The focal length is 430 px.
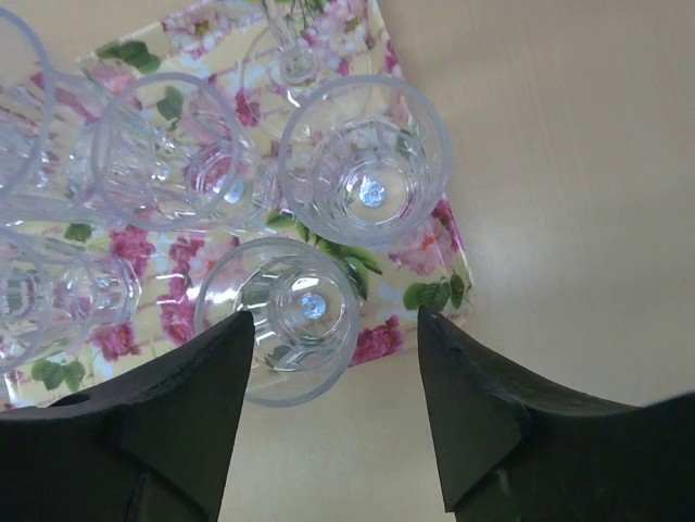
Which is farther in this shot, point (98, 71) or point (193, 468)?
point (98, 71)

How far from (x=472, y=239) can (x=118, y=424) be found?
18.9 cm

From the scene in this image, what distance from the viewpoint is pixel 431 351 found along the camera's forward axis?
0.424 ft

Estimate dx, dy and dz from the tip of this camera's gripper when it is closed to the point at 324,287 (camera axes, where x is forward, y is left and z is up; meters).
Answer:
(0.082, 0.009, 0.006)

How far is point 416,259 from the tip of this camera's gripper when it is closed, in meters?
0.089

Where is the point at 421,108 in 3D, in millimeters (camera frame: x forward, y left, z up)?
(216, -36, 79)

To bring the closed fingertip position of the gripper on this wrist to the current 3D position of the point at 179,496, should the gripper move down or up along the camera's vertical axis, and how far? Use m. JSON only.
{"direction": "down", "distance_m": 0.028}

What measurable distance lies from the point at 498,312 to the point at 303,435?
0.406 feet

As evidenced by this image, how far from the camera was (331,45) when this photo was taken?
234mm

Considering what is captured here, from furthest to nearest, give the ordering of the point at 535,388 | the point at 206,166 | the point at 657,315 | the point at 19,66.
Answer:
the point at 19,66, the point at 206,166, the point at 657,315, the point at 535,388

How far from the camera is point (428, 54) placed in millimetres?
228

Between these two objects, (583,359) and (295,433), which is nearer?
(583,359)

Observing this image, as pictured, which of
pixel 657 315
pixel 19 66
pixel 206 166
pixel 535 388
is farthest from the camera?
pixel 19 66

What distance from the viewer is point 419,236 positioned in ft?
0.739

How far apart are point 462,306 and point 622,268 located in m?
0.083

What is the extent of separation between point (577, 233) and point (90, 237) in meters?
0.271

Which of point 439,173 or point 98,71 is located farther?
point 98,71

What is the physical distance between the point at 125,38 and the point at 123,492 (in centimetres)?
26.0

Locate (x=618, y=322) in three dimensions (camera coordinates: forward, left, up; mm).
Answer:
(211, -133, -29)

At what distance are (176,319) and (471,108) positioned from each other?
19.9cm

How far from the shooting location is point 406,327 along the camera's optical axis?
22.4 cm

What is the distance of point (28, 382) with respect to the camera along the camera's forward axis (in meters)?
0.258

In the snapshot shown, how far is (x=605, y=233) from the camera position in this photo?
21.4cm

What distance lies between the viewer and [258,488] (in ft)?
0.777

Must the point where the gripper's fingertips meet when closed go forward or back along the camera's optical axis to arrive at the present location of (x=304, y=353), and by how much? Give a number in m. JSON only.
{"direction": "forward", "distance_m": 0.083}

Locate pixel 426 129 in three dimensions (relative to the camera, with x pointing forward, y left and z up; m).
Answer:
(0.218, -0.039, 0.068)

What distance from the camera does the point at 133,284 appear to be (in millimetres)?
247
